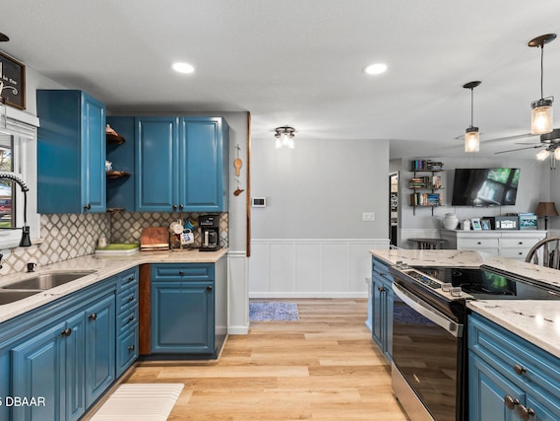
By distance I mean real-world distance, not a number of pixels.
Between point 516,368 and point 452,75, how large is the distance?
7.02 ft

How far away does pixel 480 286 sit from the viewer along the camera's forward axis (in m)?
1.77

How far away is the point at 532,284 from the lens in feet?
5.85

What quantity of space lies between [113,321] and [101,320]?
0.17 metres

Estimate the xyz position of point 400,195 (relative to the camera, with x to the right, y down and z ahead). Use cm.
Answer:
(244, -30, 637)

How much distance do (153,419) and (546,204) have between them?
301 inches

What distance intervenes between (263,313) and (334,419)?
7.16ft

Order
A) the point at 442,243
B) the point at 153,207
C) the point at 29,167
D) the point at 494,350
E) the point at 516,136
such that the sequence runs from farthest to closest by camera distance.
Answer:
the point at 442,243 → the point at 516,136 → the point at 153,207 → the point at 29,167 → the point at 494,350

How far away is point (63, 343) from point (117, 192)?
1.70 metres

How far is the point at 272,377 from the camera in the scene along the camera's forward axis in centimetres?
262

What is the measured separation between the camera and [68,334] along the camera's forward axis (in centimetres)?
182

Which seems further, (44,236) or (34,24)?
(44,236)

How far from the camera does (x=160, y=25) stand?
1.78 metres

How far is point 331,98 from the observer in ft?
9.87

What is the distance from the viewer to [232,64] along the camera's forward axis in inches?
90.3

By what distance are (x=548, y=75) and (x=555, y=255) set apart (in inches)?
55.8

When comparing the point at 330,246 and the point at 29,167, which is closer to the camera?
the point at 29,167

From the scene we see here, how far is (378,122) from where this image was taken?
3906 mm

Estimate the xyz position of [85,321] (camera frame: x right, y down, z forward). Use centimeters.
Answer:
(-124, 71, 200)

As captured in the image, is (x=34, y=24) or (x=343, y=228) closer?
(x=34, y=24)

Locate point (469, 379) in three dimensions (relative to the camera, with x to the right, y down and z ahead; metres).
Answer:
(0.90, 0.80, 1.49)

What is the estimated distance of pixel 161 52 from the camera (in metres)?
2.12

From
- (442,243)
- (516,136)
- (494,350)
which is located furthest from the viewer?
(442,243)
